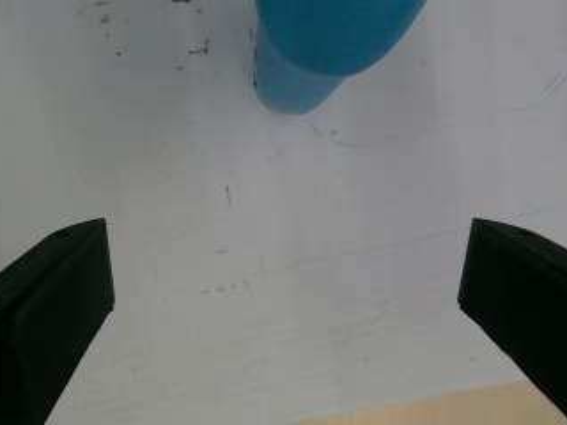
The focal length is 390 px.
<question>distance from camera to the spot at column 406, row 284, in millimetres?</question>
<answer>Around 284 mm.</answer>
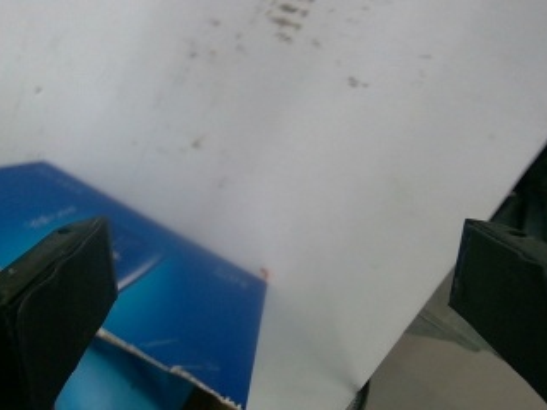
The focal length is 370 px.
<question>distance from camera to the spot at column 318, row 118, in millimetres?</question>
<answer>Around 321 mm.</answer>
